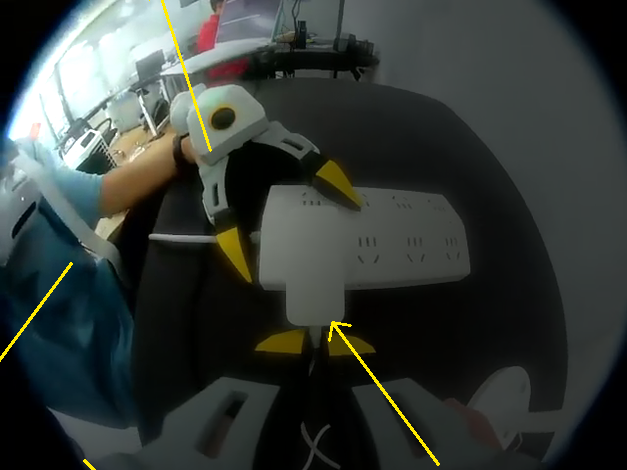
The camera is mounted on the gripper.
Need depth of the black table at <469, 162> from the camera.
0.308 m

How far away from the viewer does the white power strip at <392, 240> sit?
0.166 m

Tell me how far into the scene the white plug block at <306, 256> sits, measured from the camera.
0.110 m

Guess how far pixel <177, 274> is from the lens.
0.171 m

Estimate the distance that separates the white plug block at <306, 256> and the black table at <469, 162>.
0.400 m

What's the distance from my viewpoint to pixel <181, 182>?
0.235 m

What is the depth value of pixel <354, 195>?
0.167 m

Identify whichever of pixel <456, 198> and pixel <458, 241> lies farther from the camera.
pixel <456, 198>

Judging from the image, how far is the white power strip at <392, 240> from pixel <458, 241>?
0.077 m

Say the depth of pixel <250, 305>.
0.164 m

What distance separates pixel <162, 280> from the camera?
0.166 m

